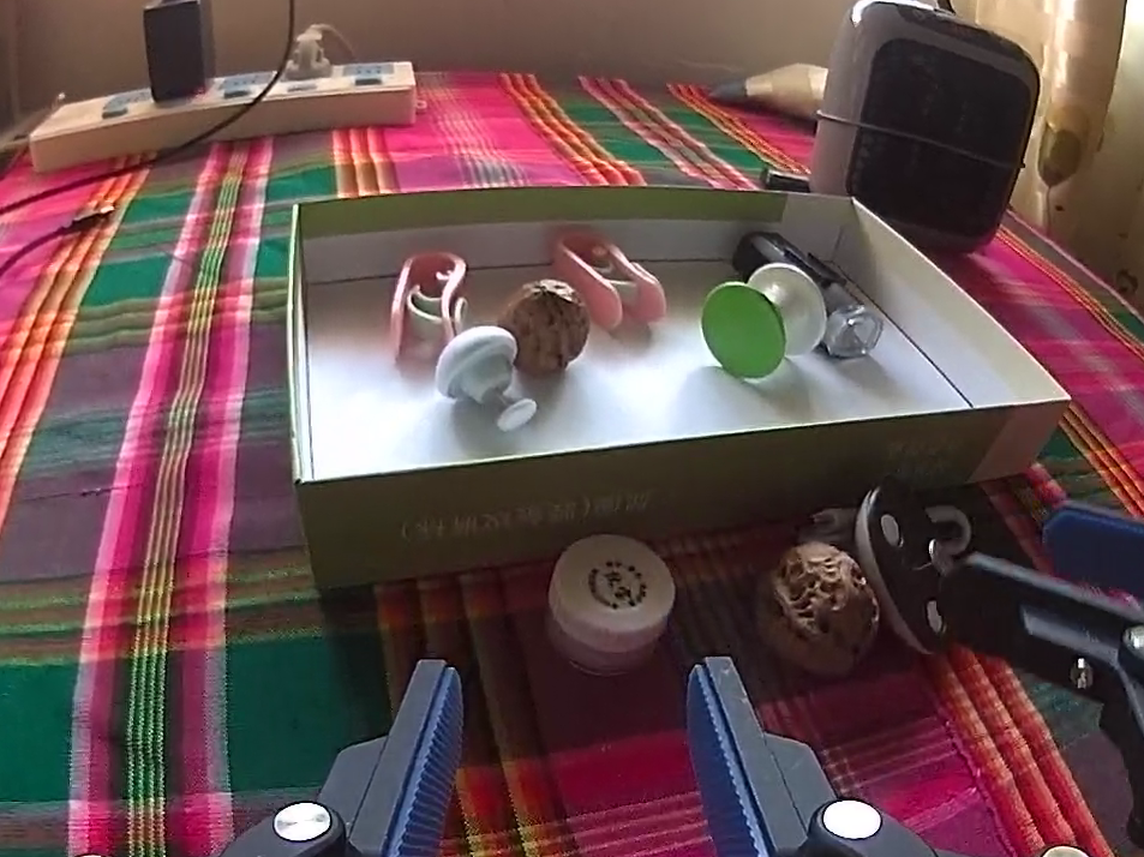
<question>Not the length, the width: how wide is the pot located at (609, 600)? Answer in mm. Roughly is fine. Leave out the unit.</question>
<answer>26</answer>
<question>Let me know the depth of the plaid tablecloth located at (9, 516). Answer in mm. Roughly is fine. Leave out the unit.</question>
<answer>169</answer>
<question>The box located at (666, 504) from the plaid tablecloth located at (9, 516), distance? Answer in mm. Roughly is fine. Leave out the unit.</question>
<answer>186</answer>
